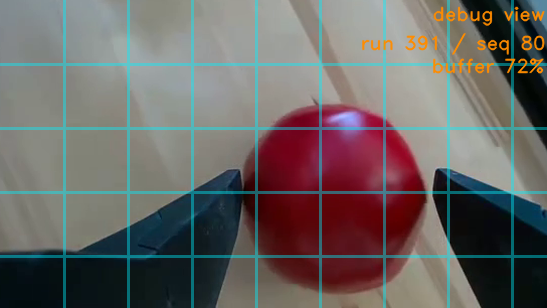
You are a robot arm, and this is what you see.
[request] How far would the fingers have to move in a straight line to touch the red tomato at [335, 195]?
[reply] 0.4 inches.
